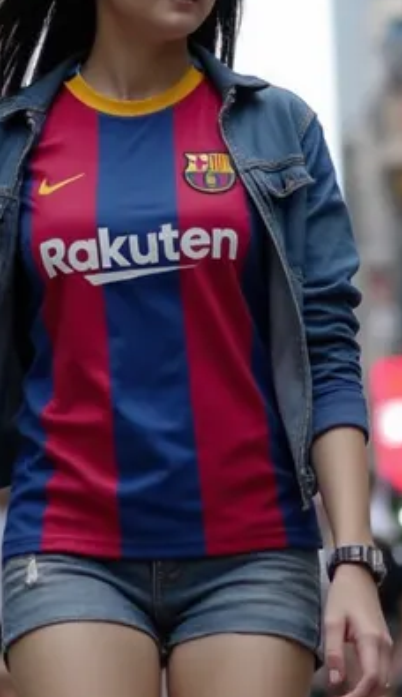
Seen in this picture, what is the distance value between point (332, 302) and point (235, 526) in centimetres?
38

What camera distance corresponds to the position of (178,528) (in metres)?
4.00

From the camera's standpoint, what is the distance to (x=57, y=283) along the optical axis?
4.09 meters

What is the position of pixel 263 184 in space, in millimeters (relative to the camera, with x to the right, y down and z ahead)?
(90, -237, 4134)

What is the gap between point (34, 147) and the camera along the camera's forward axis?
4.22 meters

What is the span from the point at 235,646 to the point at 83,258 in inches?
23.5

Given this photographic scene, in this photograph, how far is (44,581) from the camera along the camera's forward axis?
397cm

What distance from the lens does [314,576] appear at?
409 centimetres

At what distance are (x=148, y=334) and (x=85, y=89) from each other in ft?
1.57

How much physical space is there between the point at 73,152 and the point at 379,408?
71.7 meters

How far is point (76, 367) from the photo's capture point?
405 cm

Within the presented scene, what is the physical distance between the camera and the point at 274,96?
432cm

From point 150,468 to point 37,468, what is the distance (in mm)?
176

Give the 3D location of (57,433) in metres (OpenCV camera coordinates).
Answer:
(-0.20, 0.12, 4.05)

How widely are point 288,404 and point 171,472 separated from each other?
20cm

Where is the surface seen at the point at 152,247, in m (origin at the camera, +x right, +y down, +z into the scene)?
(-0.07, -0.14, 4.03)

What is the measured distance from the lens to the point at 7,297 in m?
4.16

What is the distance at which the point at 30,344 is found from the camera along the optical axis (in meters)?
4.27
